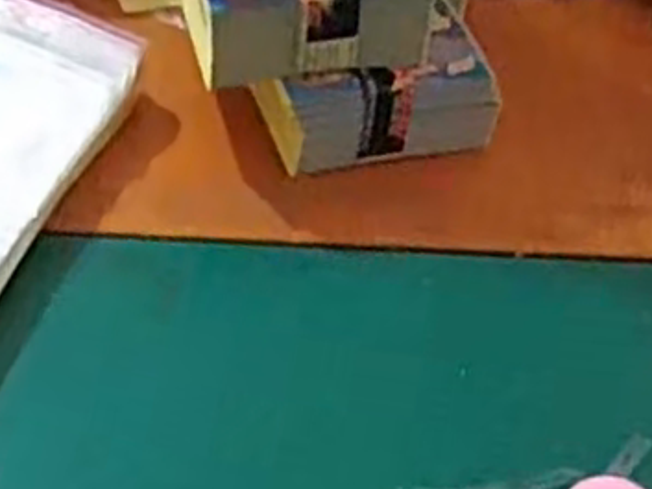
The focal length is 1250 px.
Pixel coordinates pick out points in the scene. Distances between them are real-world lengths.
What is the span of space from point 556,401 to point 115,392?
16.1cm

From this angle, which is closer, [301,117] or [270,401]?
[270,401]

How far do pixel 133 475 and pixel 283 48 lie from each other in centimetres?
17.7

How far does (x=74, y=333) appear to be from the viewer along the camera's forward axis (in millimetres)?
449

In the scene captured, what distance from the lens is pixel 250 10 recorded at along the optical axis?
1.574ft

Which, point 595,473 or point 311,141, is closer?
point 595,473

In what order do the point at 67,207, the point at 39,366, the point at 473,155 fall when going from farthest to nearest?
the point at 473,155, the point at 67,207, the point at 39,366

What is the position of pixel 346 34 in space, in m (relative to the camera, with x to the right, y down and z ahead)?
(0.008, -0.084, 0.494)

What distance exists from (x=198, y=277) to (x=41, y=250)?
0.06 m

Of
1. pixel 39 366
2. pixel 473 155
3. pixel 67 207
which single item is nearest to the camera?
pixel 39 366

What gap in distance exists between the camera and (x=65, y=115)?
488 mm

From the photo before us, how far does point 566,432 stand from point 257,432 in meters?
0.11

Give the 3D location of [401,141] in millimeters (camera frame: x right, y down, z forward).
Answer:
(32, -43, 525)

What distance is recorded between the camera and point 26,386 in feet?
1.42

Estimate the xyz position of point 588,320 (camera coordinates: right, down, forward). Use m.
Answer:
(0.101, 0.029, 0.495)

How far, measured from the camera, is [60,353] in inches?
17.43

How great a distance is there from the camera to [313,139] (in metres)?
0.51

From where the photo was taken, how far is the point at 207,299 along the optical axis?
18.47 inches

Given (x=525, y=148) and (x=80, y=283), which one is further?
(x=525, y=148)

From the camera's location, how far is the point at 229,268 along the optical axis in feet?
1.58

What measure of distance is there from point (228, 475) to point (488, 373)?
0.347 feet

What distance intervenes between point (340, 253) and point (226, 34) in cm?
9.7

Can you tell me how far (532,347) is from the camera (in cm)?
48.0
